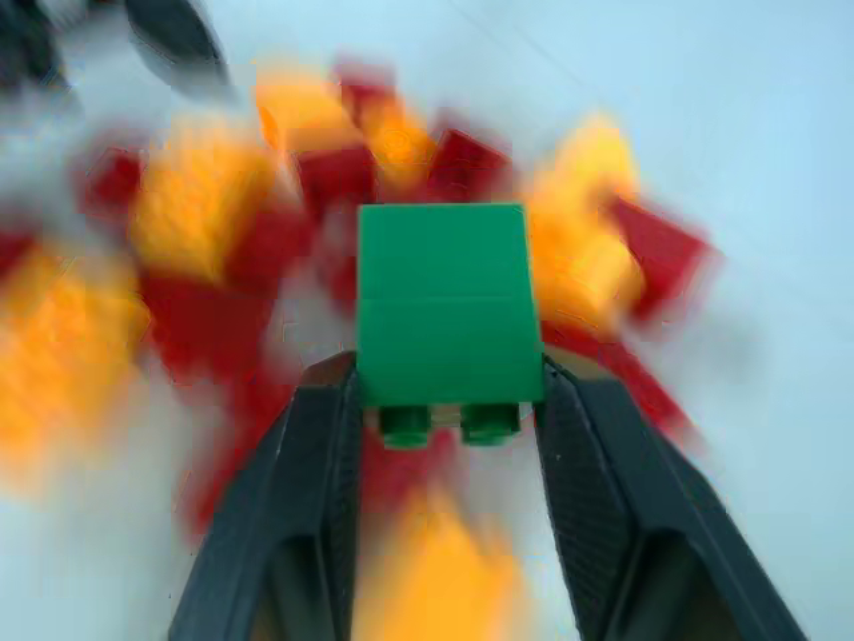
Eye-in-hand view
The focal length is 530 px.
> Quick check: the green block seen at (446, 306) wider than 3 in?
No.
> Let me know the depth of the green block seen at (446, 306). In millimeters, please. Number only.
91
